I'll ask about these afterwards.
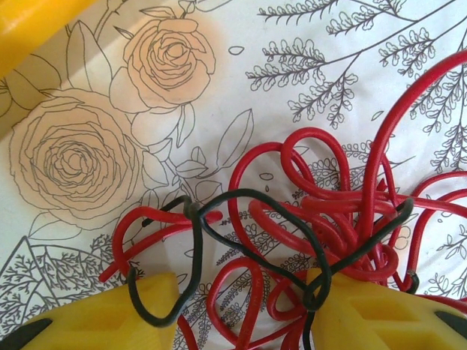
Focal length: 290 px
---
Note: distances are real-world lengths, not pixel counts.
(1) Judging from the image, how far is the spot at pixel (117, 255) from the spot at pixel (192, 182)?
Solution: ~33 millimeters
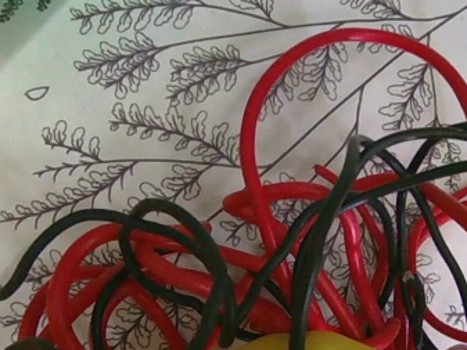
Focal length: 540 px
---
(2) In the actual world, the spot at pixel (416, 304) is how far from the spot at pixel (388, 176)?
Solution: Looks like 28 millimeters.
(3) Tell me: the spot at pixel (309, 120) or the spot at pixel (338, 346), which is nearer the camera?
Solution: The spot at pixel (338, 346), by the look of it.
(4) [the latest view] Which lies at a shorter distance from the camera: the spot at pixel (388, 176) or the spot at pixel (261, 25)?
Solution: The spot at pixel (388, 176) is the nearer one.
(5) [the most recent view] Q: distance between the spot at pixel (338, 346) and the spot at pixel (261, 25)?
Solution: ~66 millimeters
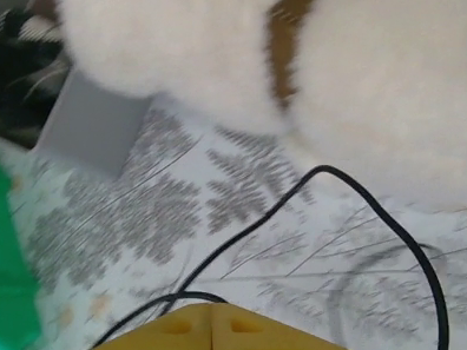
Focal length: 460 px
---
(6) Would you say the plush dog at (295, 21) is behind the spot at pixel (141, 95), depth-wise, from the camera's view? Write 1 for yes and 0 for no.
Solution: 0
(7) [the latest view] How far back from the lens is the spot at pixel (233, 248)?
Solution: About 275 millimeters.
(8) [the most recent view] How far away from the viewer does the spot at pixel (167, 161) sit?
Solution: Its depth is about 308 millimeters.
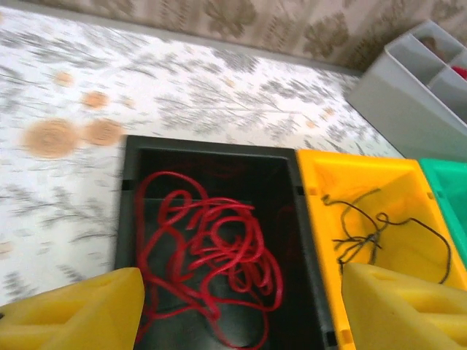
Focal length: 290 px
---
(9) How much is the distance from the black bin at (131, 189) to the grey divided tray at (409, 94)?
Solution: approx 316 millimeters
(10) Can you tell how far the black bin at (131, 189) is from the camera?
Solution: Its depth is about 159 millimeters.
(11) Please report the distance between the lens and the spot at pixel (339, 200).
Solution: It's 277 millimeters away.
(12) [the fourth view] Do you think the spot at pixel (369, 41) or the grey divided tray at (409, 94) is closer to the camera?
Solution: the grey divided tray at (409, 94)
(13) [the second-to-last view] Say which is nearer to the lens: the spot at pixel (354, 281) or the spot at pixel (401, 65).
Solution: That would be the spot at pixel (401, 65).
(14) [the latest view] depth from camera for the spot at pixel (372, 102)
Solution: Maybe 356 millimeters.
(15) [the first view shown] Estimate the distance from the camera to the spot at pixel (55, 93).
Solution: I'd say 86 millimeters.
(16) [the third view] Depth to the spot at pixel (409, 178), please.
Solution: Depth: 186 millimeters.
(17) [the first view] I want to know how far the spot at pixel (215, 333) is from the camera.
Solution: The depth is 100 millimeters.
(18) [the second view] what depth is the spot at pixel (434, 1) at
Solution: Looks like 118 millimeters.
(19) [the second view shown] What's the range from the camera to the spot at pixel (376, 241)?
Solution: I'd estimate 109 millimeters.
